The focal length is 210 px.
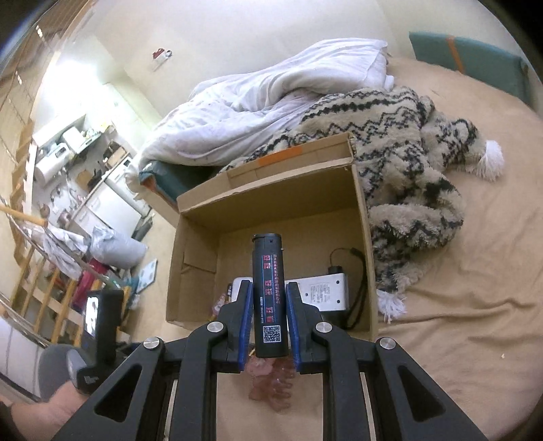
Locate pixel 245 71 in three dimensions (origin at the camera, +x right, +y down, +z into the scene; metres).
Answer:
(-0.193, -1.268, 1.238)

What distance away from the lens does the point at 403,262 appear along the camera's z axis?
23.5 cm

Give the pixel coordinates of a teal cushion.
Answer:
[475, 57]

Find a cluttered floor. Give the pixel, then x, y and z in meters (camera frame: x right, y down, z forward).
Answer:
[133,304], at (-1.143, 0.577, 1.414)

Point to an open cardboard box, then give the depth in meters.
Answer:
(193,257), 0.350 meters

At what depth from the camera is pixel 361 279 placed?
25.8cm

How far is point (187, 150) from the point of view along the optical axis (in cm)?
56.5

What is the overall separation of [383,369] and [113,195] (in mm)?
3091

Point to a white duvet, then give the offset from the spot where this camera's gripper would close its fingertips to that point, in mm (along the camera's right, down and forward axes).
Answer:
(271, 91), offset (4, -539, 474)

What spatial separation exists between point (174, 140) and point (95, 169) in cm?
289.4

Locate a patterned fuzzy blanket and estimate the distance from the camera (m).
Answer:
(407, 152), 0.260 m

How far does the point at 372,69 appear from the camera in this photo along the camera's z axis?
57.2cm

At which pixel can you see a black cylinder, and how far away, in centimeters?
(267, 271), 11.6 centimeters

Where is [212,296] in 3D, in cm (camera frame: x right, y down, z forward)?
(-10.8, 11.5, 37.4)

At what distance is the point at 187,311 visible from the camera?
315 mm

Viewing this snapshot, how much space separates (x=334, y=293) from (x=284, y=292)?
14.6 centimetres

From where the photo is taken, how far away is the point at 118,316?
0.163m

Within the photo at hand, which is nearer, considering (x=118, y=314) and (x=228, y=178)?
(x=118, y=314)

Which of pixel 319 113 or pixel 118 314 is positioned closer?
pixel 118 314

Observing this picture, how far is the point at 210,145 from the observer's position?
574mm

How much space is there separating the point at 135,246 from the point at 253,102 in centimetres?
181.4

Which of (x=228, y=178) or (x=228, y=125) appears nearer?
(x=228, y=178)

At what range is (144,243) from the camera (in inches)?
80.54
